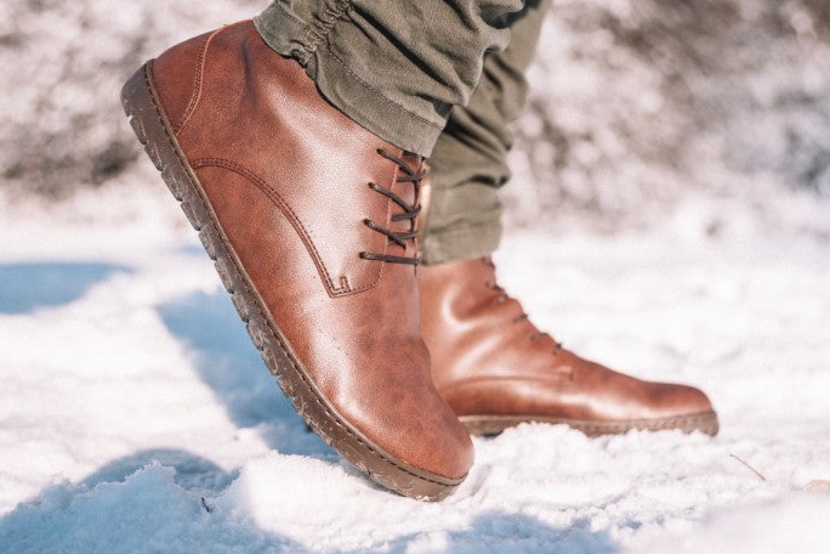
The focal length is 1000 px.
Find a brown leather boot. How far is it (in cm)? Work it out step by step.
Location: (308, 248)
Opposite edges: (195, 40), (443, 496)
Apparent size = √((443 - 195)² + (496 - 40)²) = 519 px
Real size ≈ 28.7 cm
Distance = focal length · real size / apparent size = 1000 · 28.7 / 519 = 55.3 cm
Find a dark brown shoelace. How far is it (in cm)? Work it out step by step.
Location: (402, 216)
Opposite edges: (391, 261), (403, 159)
Apparent size = √((403 - 391)² + (261 - 159)²) = 103 px
Real size ≈ 5.9 cm
Distance = focal length · real size / apparent size = 1000 · 5.9 / 103 = 57.3 cm
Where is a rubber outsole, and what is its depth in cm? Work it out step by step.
Location: (255, 306)
Opposite edges: (120, 95), (422, 499)
Apparent size = √((422 - 120)² + (499 - 95)²) = 504 px
Real size ≈ 27.1 cm
Distance = focal length · real size / apparent size = 1000 · 27.1 / 504 = 53.8 cm
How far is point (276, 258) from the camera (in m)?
0.542
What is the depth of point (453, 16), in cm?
53.8
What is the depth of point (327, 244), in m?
0.548
